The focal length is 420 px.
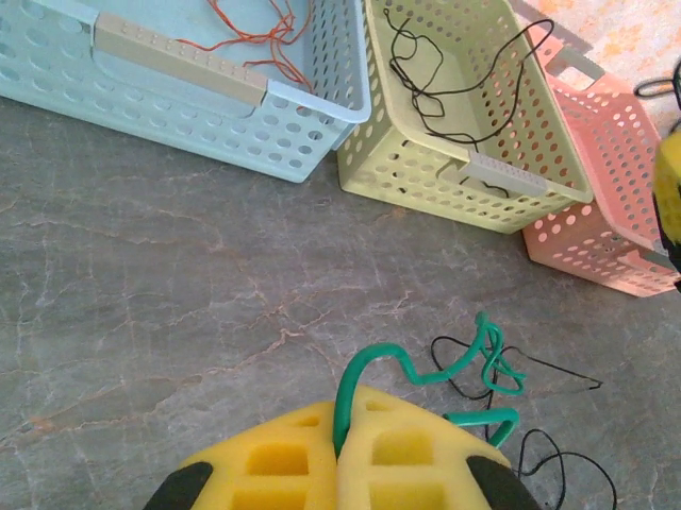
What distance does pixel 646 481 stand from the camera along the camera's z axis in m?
0.344

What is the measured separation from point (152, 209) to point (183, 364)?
0.094 meters

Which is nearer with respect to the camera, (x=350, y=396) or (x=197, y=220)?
(x=350, y=396)

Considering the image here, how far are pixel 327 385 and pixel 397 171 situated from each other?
15.6 centimetres

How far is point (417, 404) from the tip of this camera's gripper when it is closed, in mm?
197

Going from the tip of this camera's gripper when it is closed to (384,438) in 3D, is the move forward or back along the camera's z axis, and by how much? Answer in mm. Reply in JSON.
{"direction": "back", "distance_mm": 23}

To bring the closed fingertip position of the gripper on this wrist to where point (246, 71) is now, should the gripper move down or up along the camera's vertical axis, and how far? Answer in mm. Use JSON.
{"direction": "up", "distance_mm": 129}

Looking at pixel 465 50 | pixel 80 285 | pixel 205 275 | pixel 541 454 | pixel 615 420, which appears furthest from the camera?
pixel 465 50

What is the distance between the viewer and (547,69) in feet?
1.726

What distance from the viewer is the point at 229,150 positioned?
0.268 m

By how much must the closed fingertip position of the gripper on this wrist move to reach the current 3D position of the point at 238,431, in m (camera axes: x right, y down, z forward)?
(-0.051, 0.056, 0.121)

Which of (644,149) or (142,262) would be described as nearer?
(142,262)

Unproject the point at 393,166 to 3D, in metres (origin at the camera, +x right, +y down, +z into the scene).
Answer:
(0.041, -0.063, 0.295)

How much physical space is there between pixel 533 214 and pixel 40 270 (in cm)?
36.5

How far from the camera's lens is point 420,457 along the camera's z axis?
71mm

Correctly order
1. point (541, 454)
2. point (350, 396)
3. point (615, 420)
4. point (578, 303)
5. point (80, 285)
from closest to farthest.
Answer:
1. point (350, 396)
2. point (80, 285)
3. point (541, 454)
4. point (615, 420)
5. point (578, 303)

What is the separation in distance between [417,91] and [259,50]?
0.175m

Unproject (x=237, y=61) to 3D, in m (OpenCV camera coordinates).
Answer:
(-0.078, -0.156, 0.332)

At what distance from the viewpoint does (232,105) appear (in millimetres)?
229

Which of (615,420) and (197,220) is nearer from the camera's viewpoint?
(197,220)

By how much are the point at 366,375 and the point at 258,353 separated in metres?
0.072

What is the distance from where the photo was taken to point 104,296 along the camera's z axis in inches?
8.37

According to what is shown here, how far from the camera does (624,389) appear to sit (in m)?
0.388

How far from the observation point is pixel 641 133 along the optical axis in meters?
0.533

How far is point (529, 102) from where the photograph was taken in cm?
42.1

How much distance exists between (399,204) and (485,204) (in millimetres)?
74

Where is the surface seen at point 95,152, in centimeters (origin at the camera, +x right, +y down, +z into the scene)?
(-14.2, -6.1, 24.5)
